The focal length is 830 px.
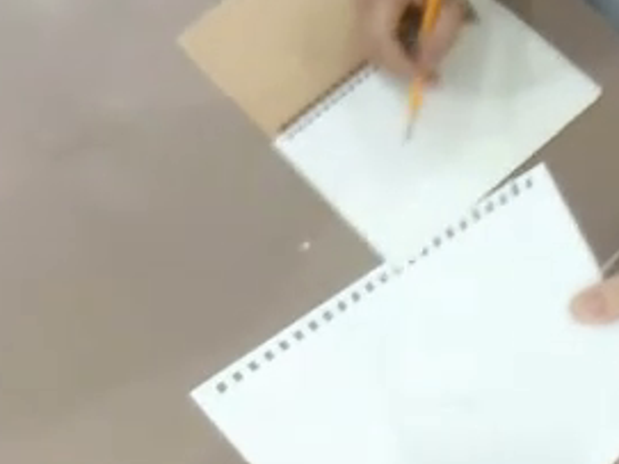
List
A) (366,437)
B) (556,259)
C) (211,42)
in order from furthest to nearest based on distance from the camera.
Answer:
(211,42)
(556,259)
(366,437)

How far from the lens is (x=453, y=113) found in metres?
0.605

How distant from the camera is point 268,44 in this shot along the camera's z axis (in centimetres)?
65.9

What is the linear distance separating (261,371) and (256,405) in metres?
0.014

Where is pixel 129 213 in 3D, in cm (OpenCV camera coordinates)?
(-13.9, -1.5, 62.9)

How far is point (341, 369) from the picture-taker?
337 mm

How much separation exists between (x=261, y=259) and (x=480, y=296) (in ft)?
0.813

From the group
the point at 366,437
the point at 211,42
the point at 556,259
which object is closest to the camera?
the point at 366,437

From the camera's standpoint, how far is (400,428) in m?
0.331

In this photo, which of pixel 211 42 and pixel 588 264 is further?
pixel 211 42

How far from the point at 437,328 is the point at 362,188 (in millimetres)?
250

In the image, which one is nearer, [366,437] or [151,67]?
[366,437]

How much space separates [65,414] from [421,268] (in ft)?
1.105

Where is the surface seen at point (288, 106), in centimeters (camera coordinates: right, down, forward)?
(-1.7, -9.6, 63.4)

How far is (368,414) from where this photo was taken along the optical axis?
33.1cm

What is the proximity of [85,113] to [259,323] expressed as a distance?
0.791 ft

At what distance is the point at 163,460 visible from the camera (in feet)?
1.829

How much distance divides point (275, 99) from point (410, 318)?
1.060 ft

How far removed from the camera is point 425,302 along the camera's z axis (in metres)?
0.362

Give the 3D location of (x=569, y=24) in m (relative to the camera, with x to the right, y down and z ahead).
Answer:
(0.199, -0.166, 0.615)

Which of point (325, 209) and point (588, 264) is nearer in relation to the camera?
point (588, 264)

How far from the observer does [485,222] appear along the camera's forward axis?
38.2 centimetres

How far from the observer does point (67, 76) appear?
0.689 metres
